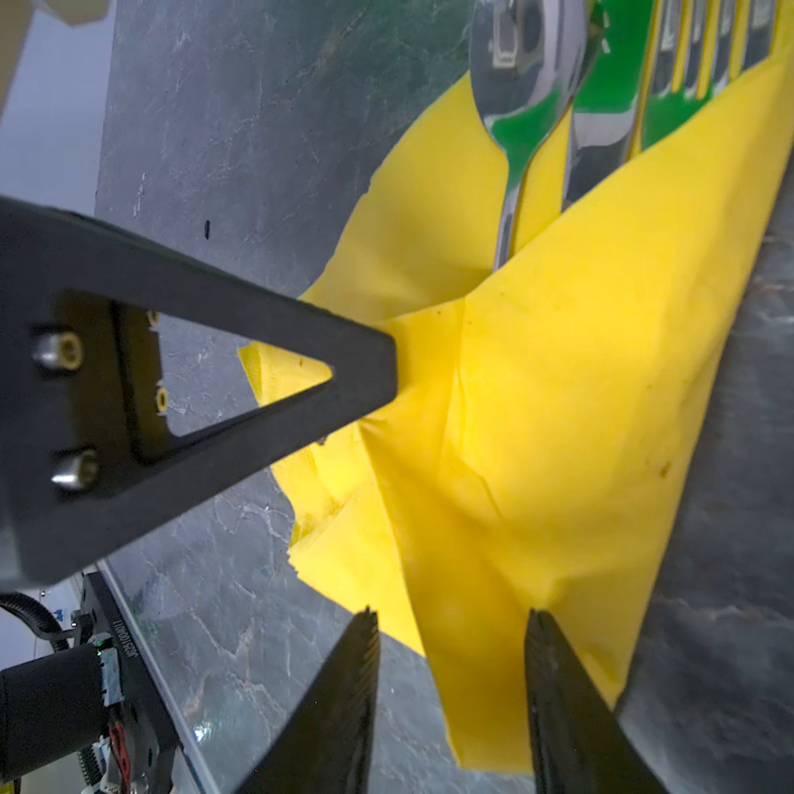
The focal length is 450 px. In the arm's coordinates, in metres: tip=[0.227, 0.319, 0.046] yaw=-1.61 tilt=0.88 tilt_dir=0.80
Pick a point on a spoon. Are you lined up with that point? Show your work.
Spoon: pixel (529, 37)
Going straight down, the gripper lands at: (479, 618)
Offset right in the image ≈ 0.011 m
Offset up in the image ≈ 0.131 m
Image right, in the arm's axes = (cos(yaw), sin(yaw)) = (cos(-1.61), sin(-1.61)) = (-0.039, -0.999)
Image up, in the arm's axes = (-sin(yaw), cos(yaw)) = (0.999, -0.039)
Move = offset right · image right + offset up · image up = 0.011 · (-0.039, -0.999) + 0.131 · (0.999, -0.039) = (0.130, -0.016) m
Goal = tip + move = (0.227, 0.319) + (0.130, -0.016) = (0.357, 0.303) m
Length of the move = √(0.130² + (-0.016)²) = 0.131 m
Lined up (within 0.02 m)? 0.131 ≥ 0.02, so no
